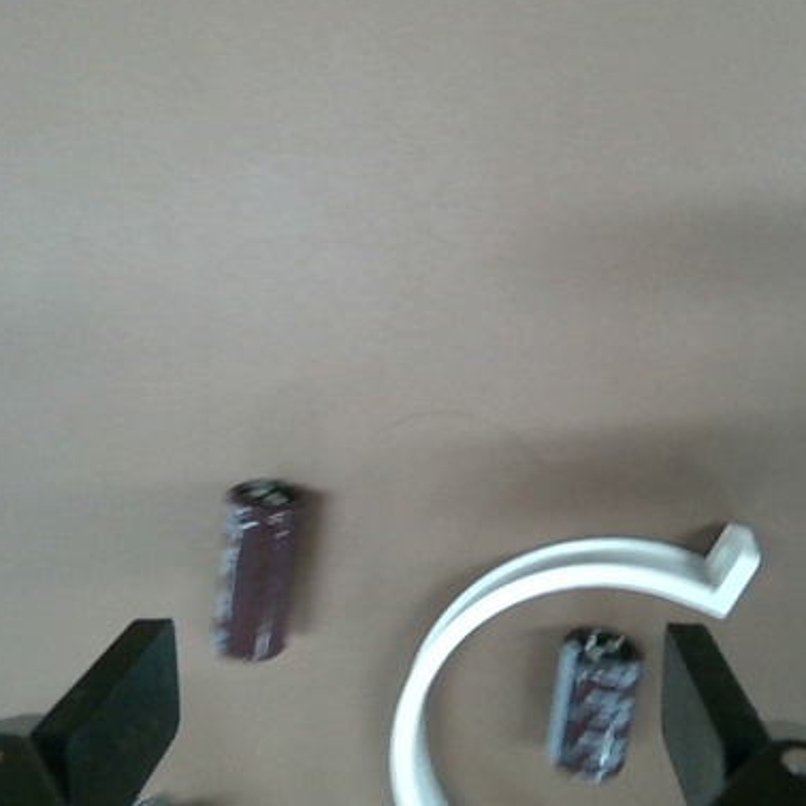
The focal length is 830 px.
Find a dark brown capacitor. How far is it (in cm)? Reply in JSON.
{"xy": [263, 506], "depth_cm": 30.2}
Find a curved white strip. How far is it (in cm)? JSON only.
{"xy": [708, 585], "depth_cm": 29.0}
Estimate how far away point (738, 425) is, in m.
0.304
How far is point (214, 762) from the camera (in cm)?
34.3
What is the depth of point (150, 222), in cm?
31.3
